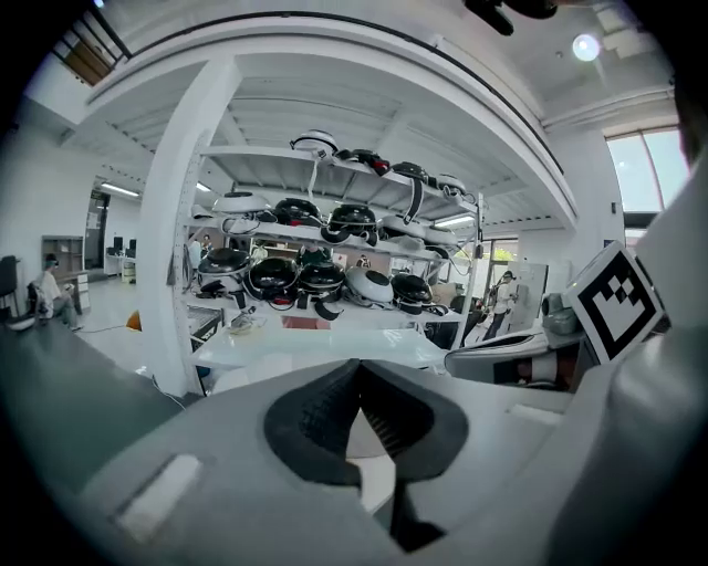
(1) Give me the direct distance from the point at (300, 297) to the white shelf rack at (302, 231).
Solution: about 33.5 cm
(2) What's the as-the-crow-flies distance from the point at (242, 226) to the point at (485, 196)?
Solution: about 321.0 cm
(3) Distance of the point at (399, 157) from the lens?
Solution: about 192.7 cm
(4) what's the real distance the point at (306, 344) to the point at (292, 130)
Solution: about 238.4 cm
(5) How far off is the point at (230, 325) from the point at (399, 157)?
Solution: about 269.1 cm
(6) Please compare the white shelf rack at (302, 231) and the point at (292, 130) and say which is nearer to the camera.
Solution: the white shelf rack at (302, 231)
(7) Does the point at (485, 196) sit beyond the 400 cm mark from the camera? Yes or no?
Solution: no
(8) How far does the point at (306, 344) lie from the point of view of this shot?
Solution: about 118.9 cm
